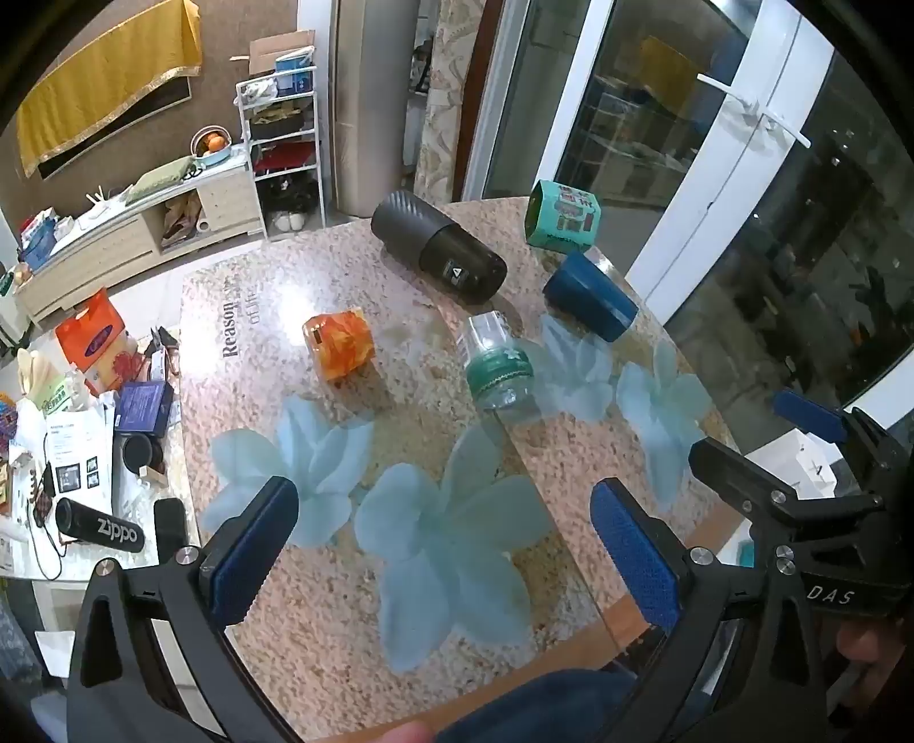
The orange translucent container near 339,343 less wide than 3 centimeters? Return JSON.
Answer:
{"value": false}
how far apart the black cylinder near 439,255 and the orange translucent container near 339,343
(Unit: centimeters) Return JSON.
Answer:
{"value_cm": 16.4}
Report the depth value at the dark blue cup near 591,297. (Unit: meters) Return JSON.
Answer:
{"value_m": 0.402}
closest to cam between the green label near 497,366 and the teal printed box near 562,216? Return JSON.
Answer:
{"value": "green label"}
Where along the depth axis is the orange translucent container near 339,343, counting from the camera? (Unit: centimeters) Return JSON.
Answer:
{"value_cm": 30.9}
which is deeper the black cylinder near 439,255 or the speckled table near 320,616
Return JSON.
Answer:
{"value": "black cylinder"}
